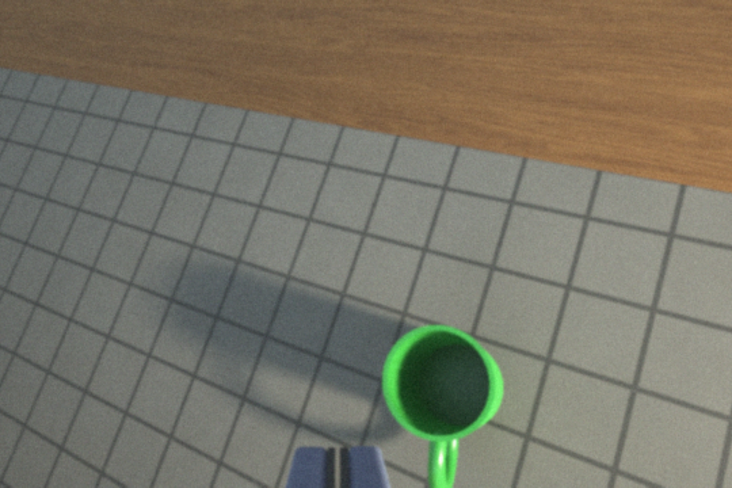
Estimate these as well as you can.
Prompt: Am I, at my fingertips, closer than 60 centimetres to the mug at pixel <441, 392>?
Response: Yes.

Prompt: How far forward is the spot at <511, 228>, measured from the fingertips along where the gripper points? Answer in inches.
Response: For the fingertips to be even with the spot at <511, 228>, the arm must advance 11.4 inches.

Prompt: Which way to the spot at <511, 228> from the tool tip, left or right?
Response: Measured against the claw, the spot at <511, 228> lies right.

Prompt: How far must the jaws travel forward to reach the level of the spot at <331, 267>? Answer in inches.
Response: The approach depth from the fingertips to the spot at <331, 267> is about 12.8 inches.

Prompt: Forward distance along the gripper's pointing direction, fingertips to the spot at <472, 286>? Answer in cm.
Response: The remaining forward travel before the fingers are even with the spot at <472, 286> is 27.8 centimetres.

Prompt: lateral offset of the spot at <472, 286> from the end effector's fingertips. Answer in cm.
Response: Relative to the jaws, the side-to-side position of the spot at <472, 286> is 10.7 centimetres to the right.

